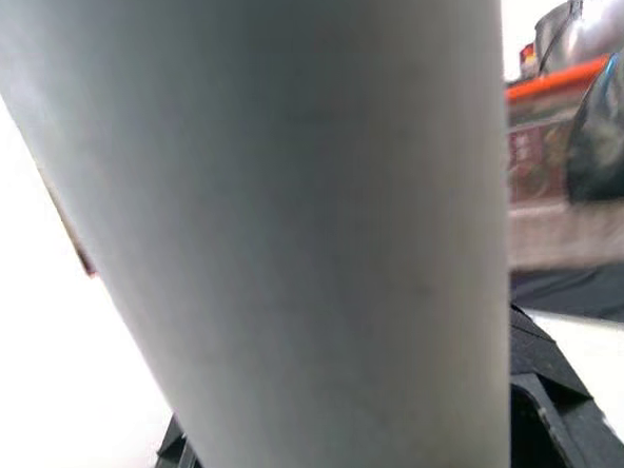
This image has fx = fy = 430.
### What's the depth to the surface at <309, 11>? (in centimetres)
4.0 centimetres.

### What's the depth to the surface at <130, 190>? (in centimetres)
4.6 centimetres.

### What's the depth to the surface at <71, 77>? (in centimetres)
4.3 centimetres.

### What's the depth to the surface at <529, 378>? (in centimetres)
6.6 centimetres.

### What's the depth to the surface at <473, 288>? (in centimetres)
5.4 centimetres.

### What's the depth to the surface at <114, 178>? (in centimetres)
4.6 centimetres.

